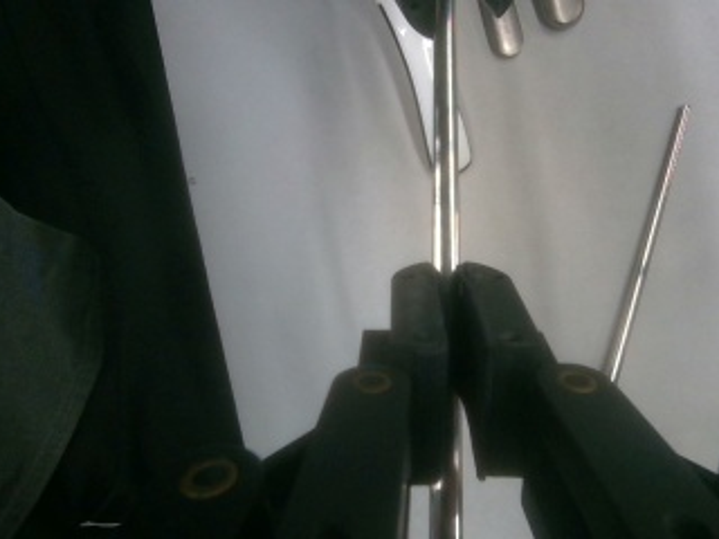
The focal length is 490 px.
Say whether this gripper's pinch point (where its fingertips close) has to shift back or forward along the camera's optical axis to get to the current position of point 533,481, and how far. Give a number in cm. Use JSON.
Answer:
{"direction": "back", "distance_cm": 4.4}

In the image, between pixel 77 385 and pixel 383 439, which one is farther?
pixel 77 385

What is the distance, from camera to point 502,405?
0.071 metres

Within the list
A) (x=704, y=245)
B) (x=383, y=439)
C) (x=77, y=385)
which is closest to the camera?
(x=383, y=439)

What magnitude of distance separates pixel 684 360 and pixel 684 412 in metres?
0.022

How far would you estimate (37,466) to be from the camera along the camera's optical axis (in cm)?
23.0

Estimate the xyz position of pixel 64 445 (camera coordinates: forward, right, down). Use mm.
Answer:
(228, -130, 78)

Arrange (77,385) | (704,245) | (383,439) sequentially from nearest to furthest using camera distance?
(383,439) < (704,245) < (77,385)

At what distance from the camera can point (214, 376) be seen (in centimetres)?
19.6

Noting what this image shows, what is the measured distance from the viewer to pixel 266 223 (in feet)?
0.638

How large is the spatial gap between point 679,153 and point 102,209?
239 mm

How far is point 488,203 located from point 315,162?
0.232ft

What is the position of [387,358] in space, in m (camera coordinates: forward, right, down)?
(0.073, 0.004, 0.013)

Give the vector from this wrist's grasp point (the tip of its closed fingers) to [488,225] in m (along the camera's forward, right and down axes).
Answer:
(0.083, 0.033, -0.024)

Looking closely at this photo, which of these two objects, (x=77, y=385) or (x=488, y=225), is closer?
(x=488, y=225)

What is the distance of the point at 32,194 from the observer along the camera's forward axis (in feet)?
0.714

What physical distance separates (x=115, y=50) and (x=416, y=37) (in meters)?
0.119

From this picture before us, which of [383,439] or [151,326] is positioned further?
[151,326]

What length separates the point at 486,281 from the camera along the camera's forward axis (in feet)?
0.282

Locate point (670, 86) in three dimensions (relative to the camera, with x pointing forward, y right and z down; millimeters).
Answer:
(194, 131, -77)

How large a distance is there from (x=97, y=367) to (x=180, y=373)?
0.043m

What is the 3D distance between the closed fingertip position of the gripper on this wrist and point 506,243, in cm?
9.3

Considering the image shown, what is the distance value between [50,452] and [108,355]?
0.189 feet

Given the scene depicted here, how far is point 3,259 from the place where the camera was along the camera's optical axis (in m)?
0.222

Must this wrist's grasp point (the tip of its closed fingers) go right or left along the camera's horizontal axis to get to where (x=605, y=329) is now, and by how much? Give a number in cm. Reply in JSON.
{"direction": "right", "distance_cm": 8.2}

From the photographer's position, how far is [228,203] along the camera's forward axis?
0.195 meters

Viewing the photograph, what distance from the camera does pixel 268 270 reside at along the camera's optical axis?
19.4 centimetres
